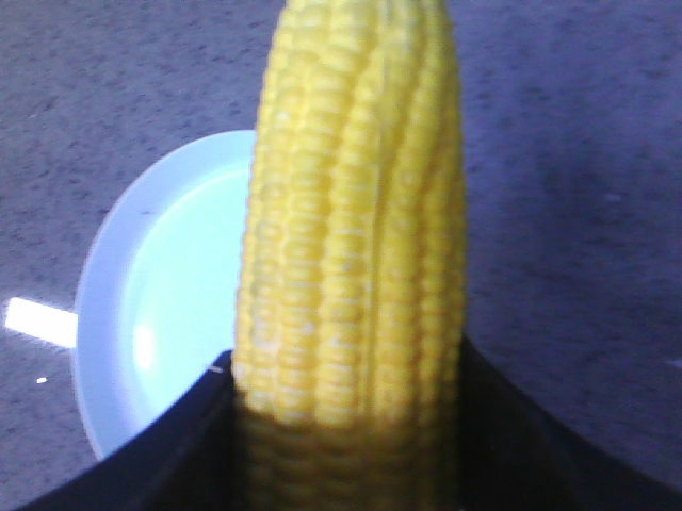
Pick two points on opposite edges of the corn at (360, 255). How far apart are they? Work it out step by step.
Actual span: about 4.2 cm
Opposite edges: (243, 253), (462, 257)
Span in the image = sqrt((462 - 243)^2 + (257 - 253)^2) = 219 px
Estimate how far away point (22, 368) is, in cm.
30.8
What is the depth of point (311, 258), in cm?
9.0
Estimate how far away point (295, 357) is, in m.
0.088
